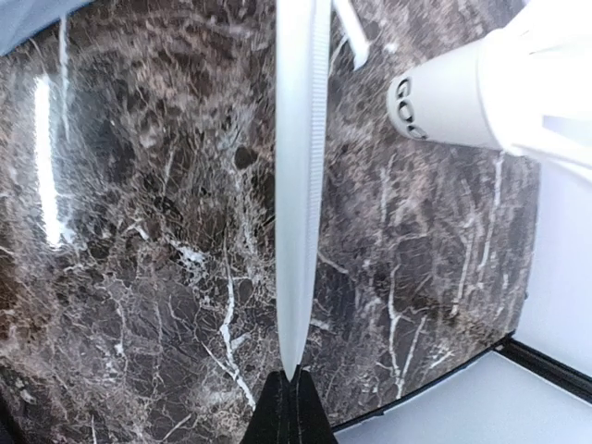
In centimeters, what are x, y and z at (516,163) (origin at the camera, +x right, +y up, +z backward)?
(31.1, 8.0, -34.8)

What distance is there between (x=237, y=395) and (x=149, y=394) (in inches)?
3.03

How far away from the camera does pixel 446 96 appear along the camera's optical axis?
18.5cm

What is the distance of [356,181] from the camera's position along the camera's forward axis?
255 millimetres

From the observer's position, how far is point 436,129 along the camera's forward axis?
0.704 feet

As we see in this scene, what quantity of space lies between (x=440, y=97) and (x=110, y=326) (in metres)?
0.287

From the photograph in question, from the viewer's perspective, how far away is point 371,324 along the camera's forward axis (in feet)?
0.950

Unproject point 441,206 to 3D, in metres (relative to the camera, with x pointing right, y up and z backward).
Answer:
(0.158, 0.016, -0.299)

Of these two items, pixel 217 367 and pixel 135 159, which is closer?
pixel 135 159

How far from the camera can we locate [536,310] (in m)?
0.434

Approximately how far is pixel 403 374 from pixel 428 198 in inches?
8.13

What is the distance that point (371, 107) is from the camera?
0.248 meters

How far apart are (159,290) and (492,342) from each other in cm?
48.2

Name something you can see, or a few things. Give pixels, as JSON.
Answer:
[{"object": "thin white stick", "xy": [298, 185]}]

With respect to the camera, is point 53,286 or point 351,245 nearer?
point 53,286

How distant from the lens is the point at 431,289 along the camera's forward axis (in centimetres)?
31.5

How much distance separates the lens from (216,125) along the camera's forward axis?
0.674ft

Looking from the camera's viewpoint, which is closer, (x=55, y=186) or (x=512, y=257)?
(x=55, y=186)
